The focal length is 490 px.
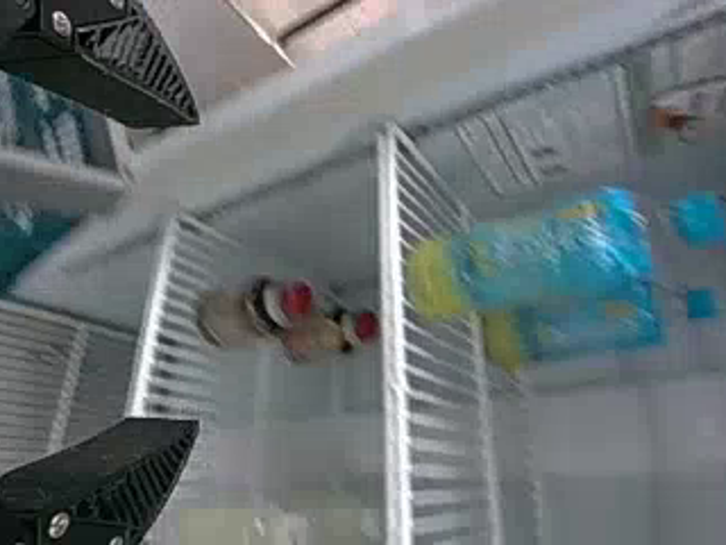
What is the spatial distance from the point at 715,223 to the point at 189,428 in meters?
0.312

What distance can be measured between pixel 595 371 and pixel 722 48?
36.6cm

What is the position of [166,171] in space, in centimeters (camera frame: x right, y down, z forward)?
(-20.1, -10.3, 50.9)

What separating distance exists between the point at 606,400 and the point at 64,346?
0.883m

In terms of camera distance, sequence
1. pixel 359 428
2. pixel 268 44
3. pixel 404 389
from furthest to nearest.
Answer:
pixel 268 44 → pixel 359 428 → pixel 404 389

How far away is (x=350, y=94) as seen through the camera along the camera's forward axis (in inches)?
16.07

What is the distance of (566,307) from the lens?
0.460 metres

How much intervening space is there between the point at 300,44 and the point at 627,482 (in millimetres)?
1277

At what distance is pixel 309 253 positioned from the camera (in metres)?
0.674

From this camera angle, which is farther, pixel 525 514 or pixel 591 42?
pixel 525 514

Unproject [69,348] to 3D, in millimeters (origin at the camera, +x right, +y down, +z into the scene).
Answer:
(-529, 137, 899)

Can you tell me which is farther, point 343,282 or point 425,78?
point 343,282

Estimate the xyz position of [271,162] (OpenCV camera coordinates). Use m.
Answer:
(-0.091, -0.109, 0.490)

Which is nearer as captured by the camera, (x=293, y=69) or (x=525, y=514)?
(x=293, y=69)

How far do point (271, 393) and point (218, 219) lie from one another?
0.242m

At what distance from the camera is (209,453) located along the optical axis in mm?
564

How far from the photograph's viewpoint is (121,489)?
125 millimetres

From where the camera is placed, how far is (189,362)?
21.89 inches

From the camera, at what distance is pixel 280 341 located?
69.9 cm

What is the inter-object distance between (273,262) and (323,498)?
1.021ft

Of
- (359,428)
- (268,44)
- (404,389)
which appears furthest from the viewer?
(268,44)

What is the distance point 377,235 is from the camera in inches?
24.48

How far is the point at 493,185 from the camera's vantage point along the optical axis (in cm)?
52.6
